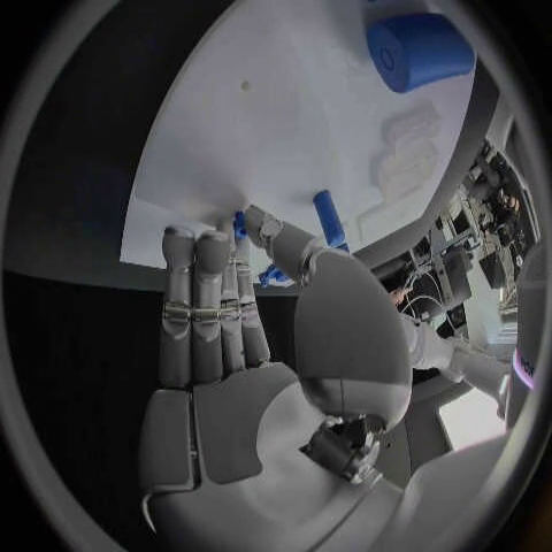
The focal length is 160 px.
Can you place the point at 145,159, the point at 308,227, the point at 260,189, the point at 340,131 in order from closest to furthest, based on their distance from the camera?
1. the point at 145,159
2. the point at 340,131
3. the point at 260,189
4. the point at 308,227

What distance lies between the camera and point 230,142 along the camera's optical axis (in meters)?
0.080

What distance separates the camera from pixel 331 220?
4.59 inches

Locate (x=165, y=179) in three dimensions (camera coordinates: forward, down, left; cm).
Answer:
(8.0, -5.1, 7.1)

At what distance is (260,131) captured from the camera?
79 mm

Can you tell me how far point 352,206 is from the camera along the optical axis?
17.3cm

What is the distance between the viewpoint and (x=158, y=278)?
0.685ft

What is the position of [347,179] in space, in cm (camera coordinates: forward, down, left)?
(13.1, -7.6, -7.5)

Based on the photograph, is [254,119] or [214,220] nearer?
[254,119]

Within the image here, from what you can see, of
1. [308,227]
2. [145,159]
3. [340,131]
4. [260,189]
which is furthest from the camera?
[308,227]

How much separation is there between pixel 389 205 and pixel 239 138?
0.686ft

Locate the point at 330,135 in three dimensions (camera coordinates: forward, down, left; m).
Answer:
(0.088, -0.080, -0.042)

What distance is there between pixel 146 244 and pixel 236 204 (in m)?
0.109

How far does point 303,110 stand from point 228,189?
0.230 ft

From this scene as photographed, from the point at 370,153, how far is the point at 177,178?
0.156 m

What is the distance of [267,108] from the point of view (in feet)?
0.223

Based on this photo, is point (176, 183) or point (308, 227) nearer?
point (176, 183)

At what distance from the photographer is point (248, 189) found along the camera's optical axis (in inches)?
4.62

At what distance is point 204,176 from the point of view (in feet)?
0.305

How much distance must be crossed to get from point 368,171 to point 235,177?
12.8 centimetres

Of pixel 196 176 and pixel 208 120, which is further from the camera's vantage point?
pixel 196 176

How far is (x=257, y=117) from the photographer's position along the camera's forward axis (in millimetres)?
71

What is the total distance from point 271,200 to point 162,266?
161 millimetres
